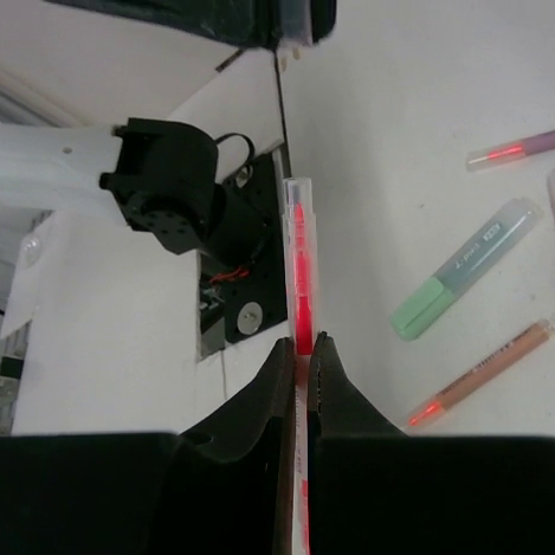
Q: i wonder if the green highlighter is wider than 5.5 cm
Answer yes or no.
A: No.
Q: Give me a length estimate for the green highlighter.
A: Roughly 12.1 cm.
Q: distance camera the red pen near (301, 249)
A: Roughly 13.5 cm.
